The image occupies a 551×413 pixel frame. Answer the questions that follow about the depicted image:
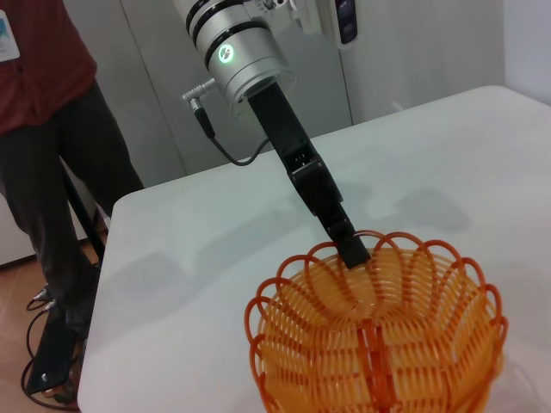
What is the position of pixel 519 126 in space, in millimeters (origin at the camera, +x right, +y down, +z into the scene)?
(310, -106, 685)

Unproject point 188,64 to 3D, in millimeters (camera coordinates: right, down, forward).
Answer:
(-292, -455, 1652)

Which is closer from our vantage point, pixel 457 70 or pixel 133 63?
pixel 457 70

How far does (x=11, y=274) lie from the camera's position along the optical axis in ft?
6.759

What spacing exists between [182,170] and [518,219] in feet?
4.727

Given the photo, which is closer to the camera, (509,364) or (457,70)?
(509,364)

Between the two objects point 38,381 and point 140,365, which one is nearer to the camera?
point 140,365

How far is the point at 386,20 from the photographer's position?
53.14 inches

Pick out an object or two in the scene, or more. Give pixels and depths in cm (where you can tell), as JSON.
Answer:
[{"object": "red shirt", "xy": [42, 112], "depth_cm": 115.1}, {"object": "cable", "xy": [222, 150]}, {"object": "basket", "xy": [379, 343]}]

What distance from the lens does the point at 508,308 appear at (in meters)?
0.418

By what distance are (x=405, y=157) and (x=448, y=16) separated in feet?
1.586

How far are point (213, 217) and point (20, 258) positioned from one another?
69.12 inches

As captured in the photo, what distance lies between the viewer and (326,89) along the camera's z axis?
1.845m

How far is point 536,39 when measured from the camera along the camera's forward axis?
714mm

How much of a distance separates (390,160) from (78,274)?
112.0 cm

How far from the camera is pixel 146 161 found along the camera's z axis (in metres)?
1.789

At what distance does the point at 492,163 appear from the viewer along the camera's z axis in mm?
618

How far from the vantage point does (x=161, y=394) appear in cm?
41.4
